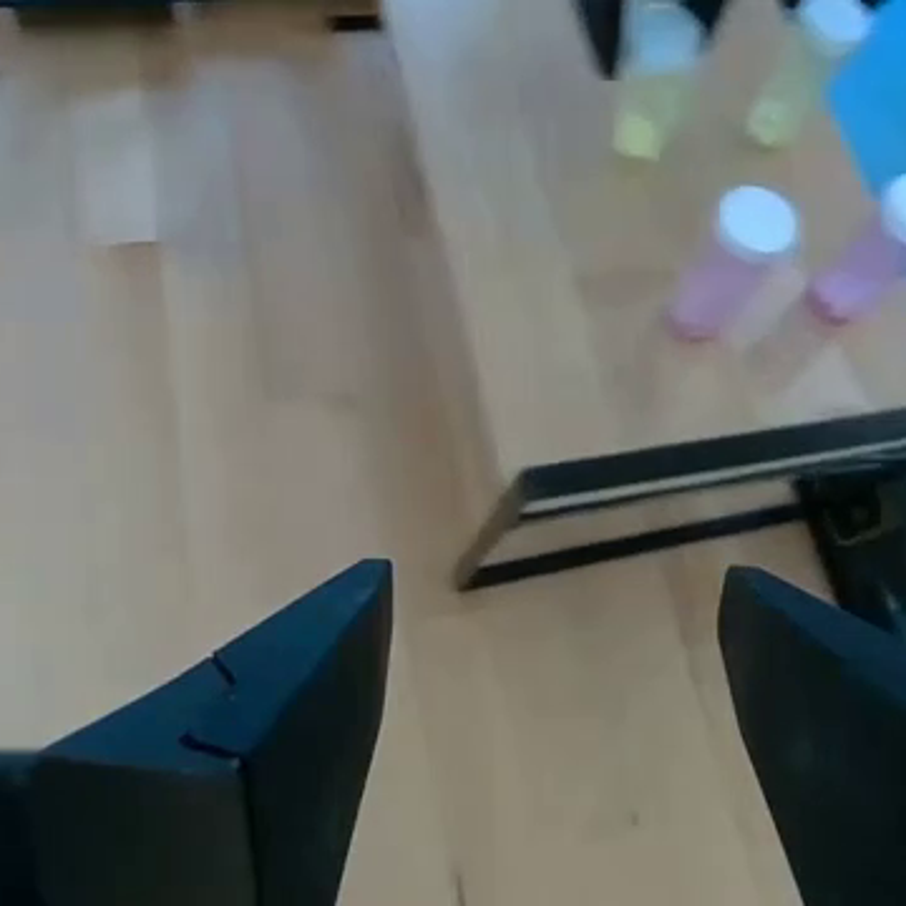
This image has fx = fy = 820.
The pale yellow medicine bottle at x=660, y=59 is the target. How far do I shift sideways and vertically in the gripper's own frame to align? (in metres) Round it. 0.05 metres right and 0.09 metres up.
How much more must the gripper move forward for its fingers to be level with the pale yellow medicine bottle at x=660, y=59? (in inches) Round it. 9 inches.
